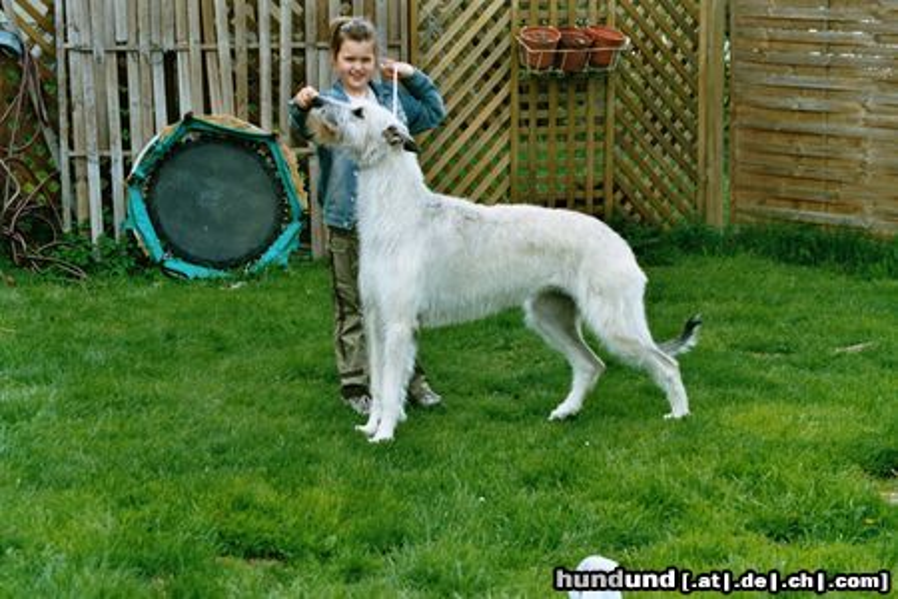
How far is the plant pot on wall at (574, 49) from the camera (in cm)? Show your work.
Edge pixels: (574, 27), (574, 73)
Physical size ≈ 33.7 cm
Apparent size = 73 - 27 = 46 px
Focal length ≈ 1340 px
Depth = focal length * physical size / apparent size = 1340 * 33.7 / 46 = 981.7 cm
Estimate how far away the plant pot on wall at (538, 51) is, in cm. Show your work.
Edge pixels: (538, 26), (538, 71)
Physical size ≈ 33.0 cm
Apparent size = 71 - 26 = 45 px
Depth = focal length * physical size / apparent size = 1340 * 33.0 / 45 = 982.7 cm
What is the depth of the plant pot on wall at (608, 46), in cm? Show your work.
Edge pixels: (604, 25), (604, 68)
Physical size ≈ 31.8 cm
Apparent size = 68 - 25 = 43 px
Depth = focal length * physical size / apparent size = 1340 * 31.8 / 43 = 991.0 cm
